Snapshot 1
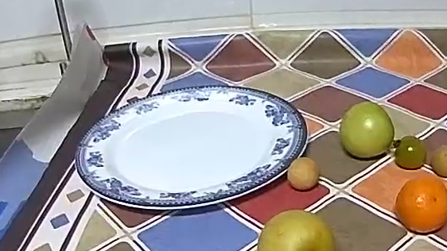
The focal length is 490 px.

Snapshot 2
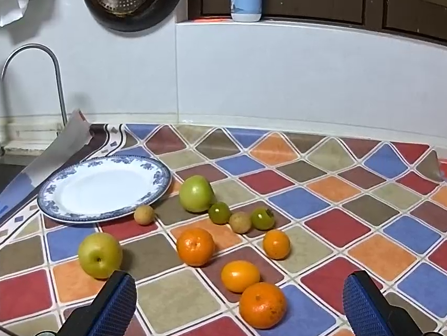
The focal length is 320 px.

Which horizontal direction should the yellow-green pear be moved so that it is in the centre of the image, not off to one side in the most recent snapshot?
right
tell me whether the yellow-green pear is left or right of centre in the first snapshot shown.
right
